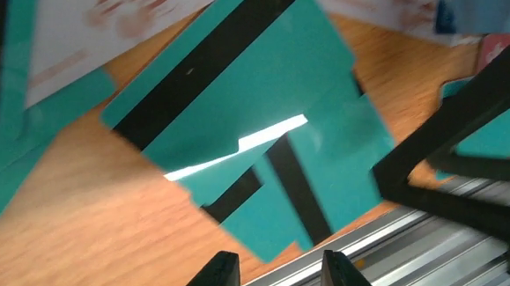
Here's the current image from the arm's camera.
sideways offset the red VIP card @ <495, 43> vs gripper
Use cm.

10.3 cm right

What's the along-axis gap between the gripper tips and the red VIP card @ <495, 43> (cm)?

10.2 cm

